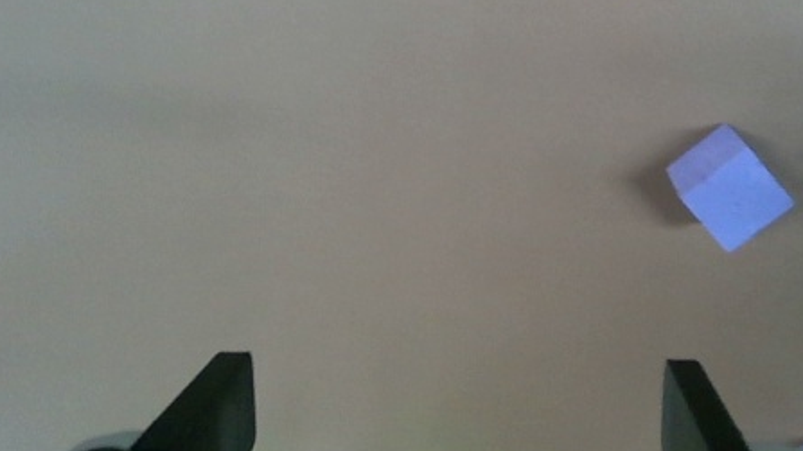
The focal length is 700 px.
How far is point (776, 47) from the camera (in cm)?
52.3
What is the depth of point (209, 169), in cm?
57.6
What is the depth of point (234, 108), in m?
0.56
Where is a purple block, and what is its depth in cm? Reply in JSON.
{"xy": [723, 184], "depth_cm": 49.0}
